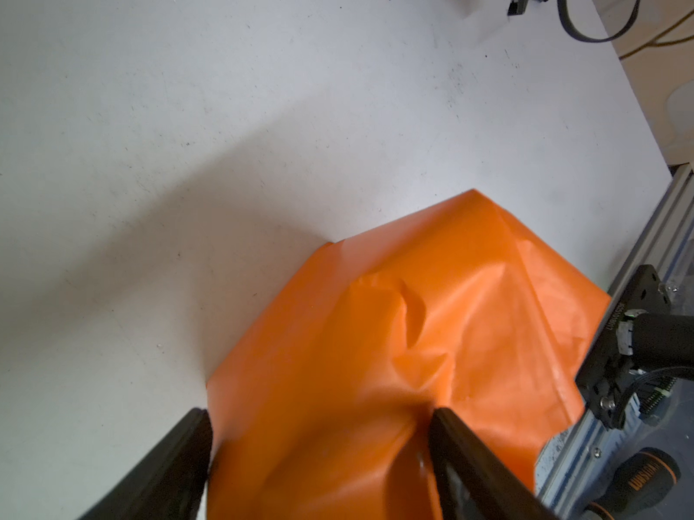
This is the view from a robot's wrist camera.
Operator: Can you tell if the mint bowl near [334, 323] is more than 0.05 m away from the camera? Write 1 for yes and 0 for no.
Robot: Mint bowl not found
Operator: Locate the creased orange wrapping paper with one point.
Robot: [401, 324]
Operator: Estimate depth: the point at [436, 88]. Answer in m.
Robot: 0.282
